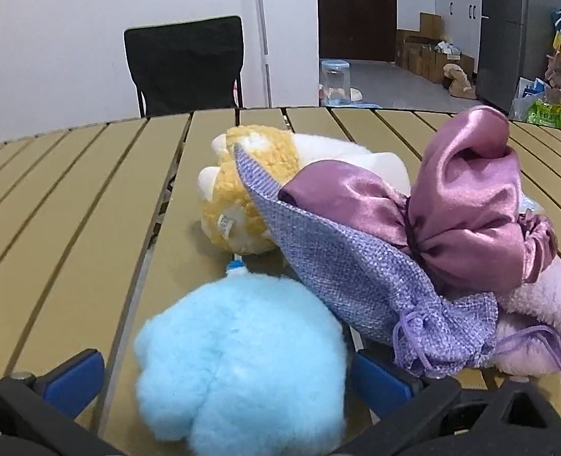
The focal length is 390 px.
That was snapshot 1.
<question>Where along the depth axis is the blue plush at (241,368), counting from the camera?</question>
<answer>0.4ft</answer>
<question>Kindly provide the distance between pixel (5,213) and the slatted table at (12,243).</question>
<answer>0.2ft</answer>
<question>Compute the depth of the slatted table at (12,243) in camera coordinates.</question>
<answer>0.8ft</answer>
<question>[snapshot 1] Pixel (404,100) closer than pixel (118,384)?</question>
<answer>no</answer>
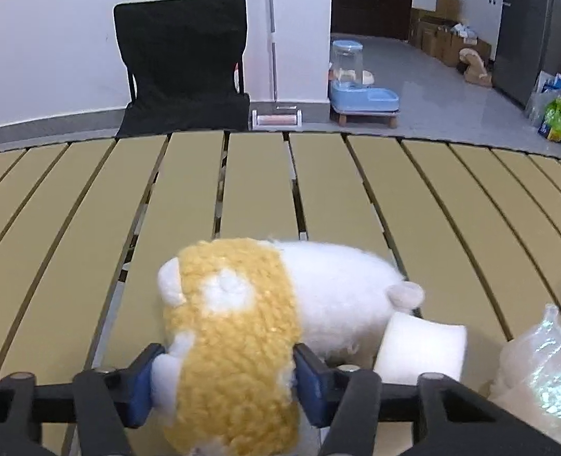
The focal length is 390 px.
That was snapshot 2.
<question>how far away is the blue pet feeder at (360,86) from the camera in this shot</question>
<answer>5.3ft</answer>
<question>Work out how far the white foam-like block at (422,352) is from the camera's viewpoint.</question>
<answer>0.4ft</answer>
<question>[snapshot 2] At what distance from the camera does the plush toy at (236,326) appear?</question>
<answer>0.4ft</answer>
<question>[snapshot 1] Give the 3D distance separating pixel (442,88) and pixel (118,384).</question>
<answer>11.2ft</answer>
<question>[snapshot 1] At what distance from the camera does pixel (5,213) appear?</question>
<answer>1.0ft</answer>
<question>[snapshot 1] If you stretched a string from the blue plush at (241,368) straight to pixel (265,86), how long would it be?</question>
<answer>5.4ft</answer>
